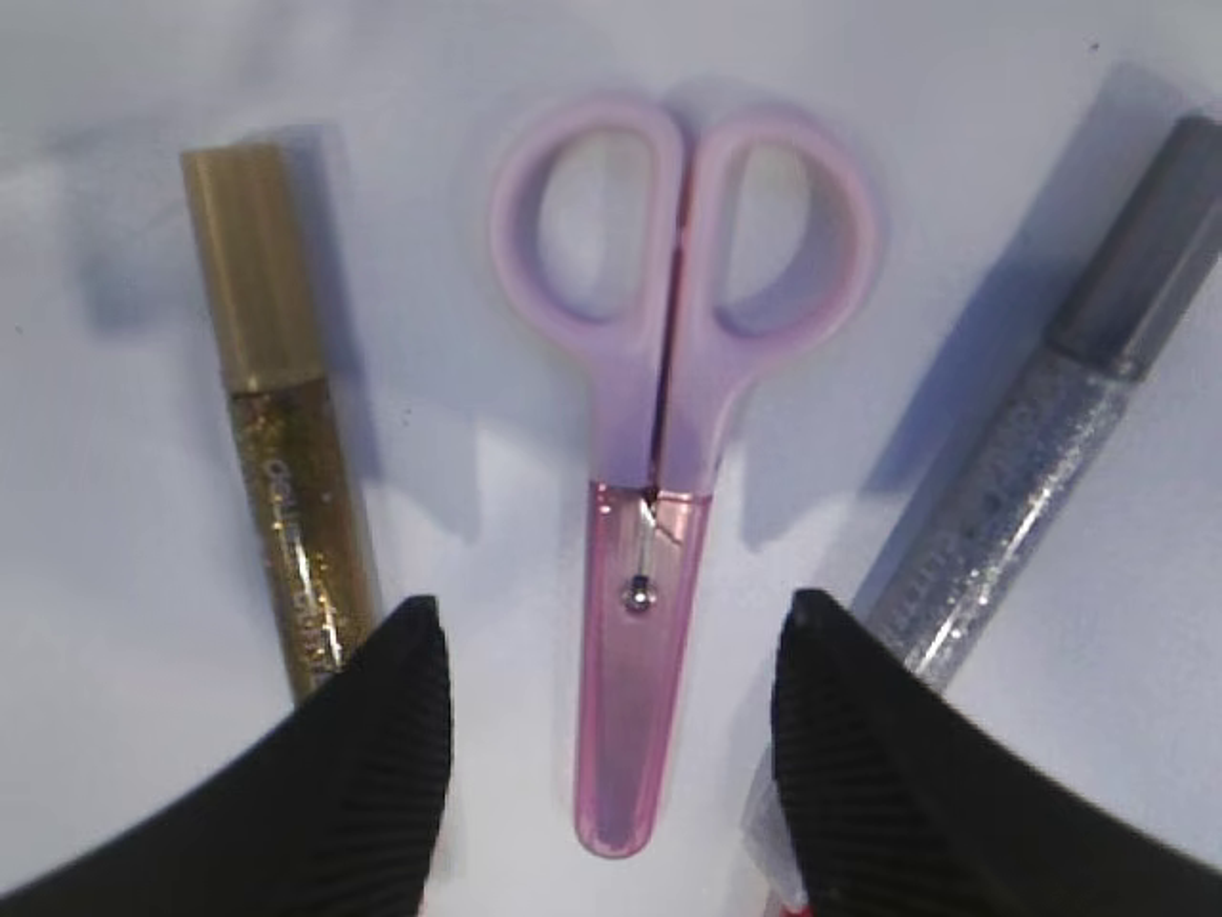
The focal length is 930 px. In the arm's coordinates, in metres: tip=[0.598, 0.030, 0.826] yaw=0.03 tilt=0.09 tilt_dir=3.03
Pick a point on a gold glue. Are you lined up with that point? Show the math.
Gold glue: pixel (289, 480)
Spot straight below the gripper: (617, 525)
Gap right in the image ≈ -0.047 m
Gap up in the image ≈ 0.009 m
Image right, in the arm's axes = (cos(yaw), sin(yaw)) = (cos(0.03), sin(0.03)) = (1.000, 0.030)
Image up, in the arm's axes = (-sin(yaw), cos(yaw)) = (-0.030, 1.000)
Move = gap right × image right + gap up × image up = -0.047 × (1.000, 0.030) + 0.009 × (-0.030, 1.000) = (-0.047, 0.008) m
Goal = tip + move = (0.598, 0.030) + (-0.047, 0.008) = (0.551, 0.038) m
Distance to move = √((-0.047)² + 0.008²) = 0.048 m
Lined up (within 0.02 m)? 0.048 ≥ 0.02, so no
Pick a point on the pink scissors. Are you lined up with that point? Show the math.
Pink scissors: pixel (659, 440)
Spot straight below the gripper: (617, 525)
Gap right in the image ≈ 0.006 m
Gap up in the image ≈ 0.013 m
Image right, in the arm's axes = (cos(yaw), sin(yaw)) = (cos(0.03), sin(0.03)) = (1.000, 0.030)
Image up, in the arm's axes = (-sin(yaw), cos(yaw)) = (-0.030, 1.000)
Move = gap right × image right + gap up × image up = 0.006 × (1.000, 0.030) + 0.013 × (-0.030, 1.000) = (0.006, 0.013) m
Goal = tip + move = (0.598, 0.030) + (0.006, 0.013) = (0.604, 0.043) m
Distance to move = √(0.006² + 0.013²) = 0.014 m
Lined up (within 0.02 m)? 0.014 < 0.02, so yes
